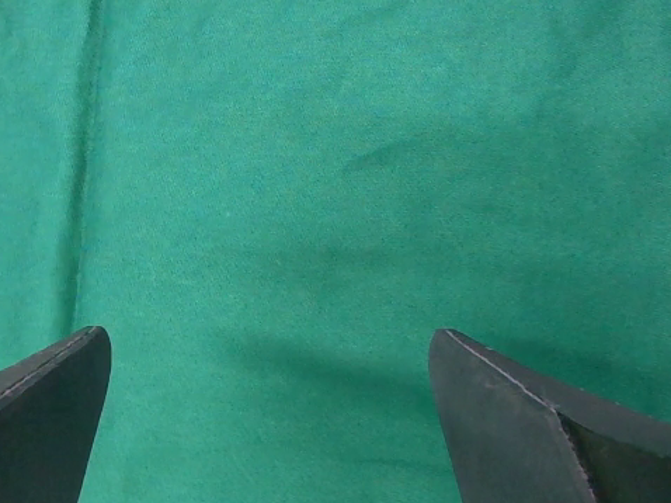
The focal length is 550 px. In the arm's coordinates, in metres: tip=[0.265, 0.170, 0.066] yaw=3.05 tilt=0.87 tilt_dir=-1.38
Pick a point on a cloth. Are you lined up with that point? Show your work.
Cloth: pixel (280, 152)
Spot straight below the gripper: (314, 304)
Error right in the picture ≈ -0.014 m
Error up in the picture ≈ 0.058 m
Picture right, in the arm's axes = (cos(yaw), sin(yaw)) = (cos(3.05), sin(3.05)) = (-0.996, 0.091)
Picture up, in the arm's axes = (-sin(yaw), cos(yaw)) = (-0.091, -0.996)
Move = error right × picture right + error up × picture up = -0.014 × (-0.996, 0.091) + 0.058 × (-0.091, -0.996) = (0.009, -0.059) m
New position = tip + move = (0.265, 0.170) + (0.009, -0.059) = (0.274, 0.111) m
Distance to move = √(0.009² + (-0.059)²) = 0.060 m
Lined up (within 0.02 m)? 0.060 ≥ 0.02, so no
